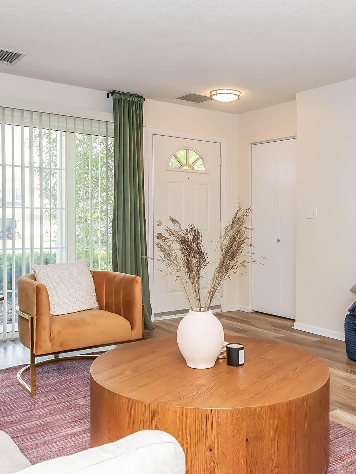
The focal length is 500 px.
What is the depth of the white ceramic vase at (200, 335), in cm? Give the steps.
Edges: (200, 311), (200, 368)
Physical size ≈ 26.7 cm
Apparent size = 368 − 311 = 57 px
Distance from the camera = focal length × physical size / apparent size = 500 × 26.7 / 57 = 234.2 cm
